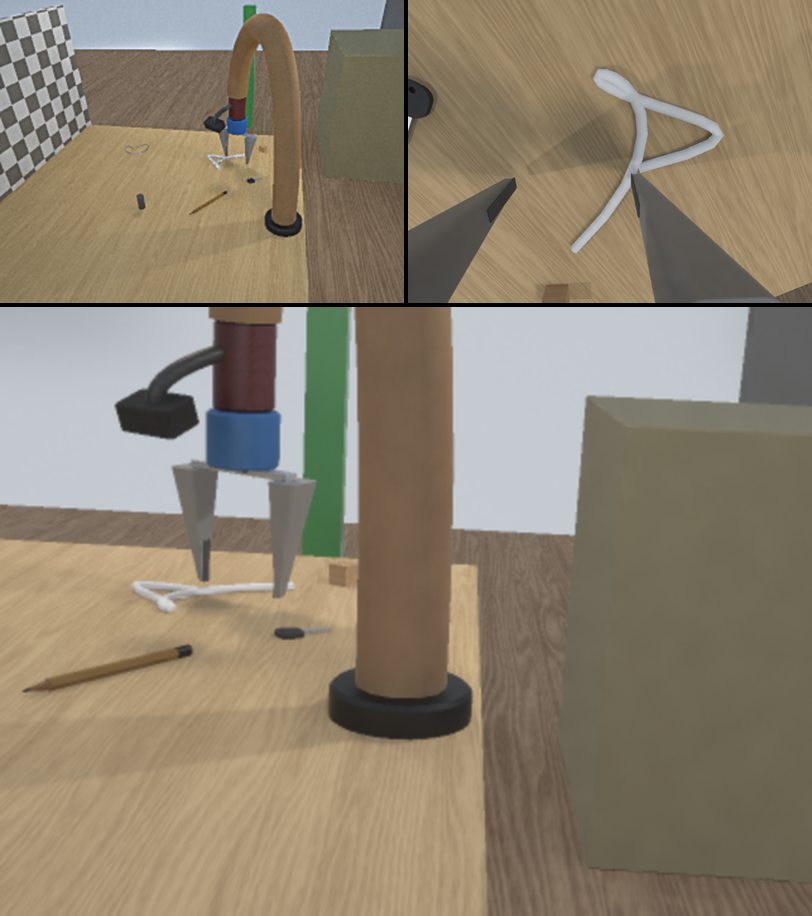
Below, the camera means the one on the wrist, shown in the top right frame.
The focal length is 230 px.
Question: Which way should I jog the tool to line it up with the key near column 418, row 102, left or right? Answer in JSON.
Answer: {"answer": "left"}

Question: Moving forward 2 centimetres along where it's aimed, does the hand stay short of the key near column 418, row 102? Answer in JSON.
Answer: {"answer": false}

